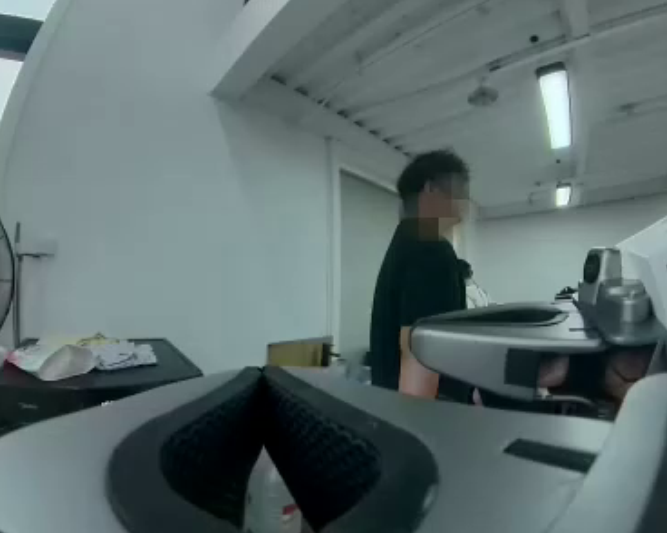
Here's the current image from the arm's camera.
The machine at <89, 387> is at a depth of 0.5 meters.
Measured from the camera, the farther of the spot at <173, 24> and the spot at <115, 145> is the spot at <173, 24>.
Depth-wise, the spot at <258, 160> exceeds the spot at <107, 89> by 0.8 meters.
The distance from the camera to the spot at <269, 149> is 1.8 meters.
